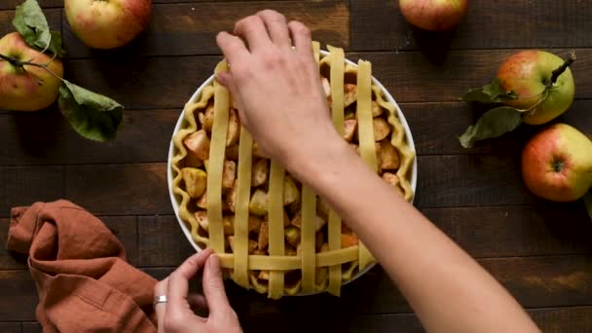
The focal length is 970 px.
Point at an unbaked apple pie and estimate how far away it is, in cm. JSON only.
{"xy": [270, 197], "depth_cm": 100.1}
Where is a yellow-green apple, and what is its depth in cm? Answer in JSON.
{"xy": [536, 86], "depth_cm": 106.9}
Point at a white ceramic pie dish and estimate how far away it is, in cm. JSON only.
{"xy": [196, 97], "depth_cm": 105.1}
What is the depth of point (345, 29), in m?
1.126
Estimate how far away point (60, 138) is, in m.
1.133
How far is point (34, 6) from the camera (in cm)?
109.4
